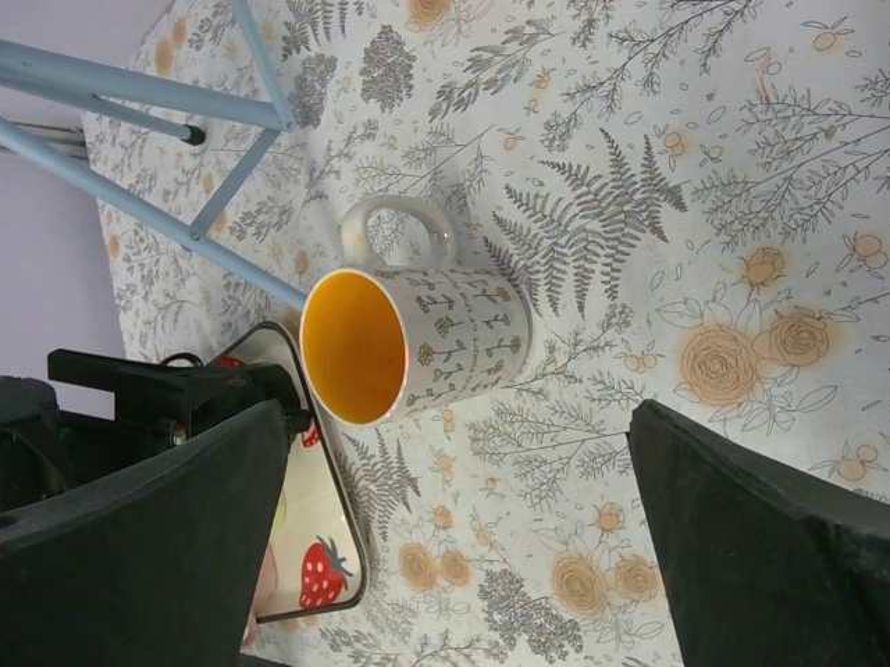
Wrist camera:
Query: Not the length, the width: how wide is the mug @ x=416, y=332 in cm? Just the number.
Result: 12.6
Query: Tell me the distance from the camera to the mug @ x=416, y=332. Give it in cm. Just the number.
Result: 30.4
